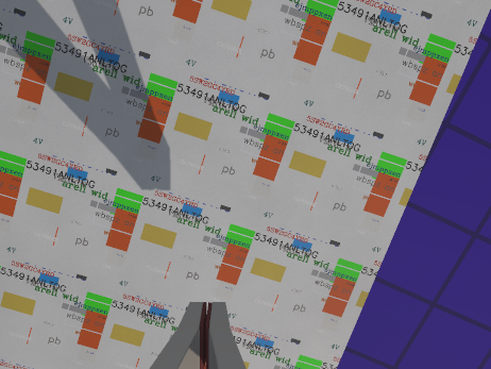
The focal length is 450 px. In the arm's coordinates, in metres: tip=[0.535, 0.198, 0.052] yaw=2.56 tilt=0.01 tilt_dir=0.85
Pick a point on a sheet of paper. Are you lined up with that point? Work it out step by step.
Sheet of paper: pixel (202, 147)
Where the gripper would land: (215, 263)
Gap right in the picture ≈ -0.006 m
Gap up in the picture ≈ 0.052 m
Picture right, in the arm's axes = (cos(yaw), sin(yaw)) = (cos(2.56), sin(2.56)) = (-0.836, 0.549)
Picture up, in the arm's axes = (-sin(yaw), cos(yaw)) = (-0.549, -0.836)
Move = gap right × picture right + gap up × picture up = -0.006 × (-0.836, 0.549) + 0.052 × (-0.549, -0.836) = (-0.024, -0.047) m
Target = tip + move = (0.535, 0.198) + (-0.024, -0.047) = (0.511, 0.151) m
Length of the move = √((-0.024)² + (-0.047)²) = 0.053 m
Lined up (within 0.02 m)? 0.053 ≥ 0.02, so no
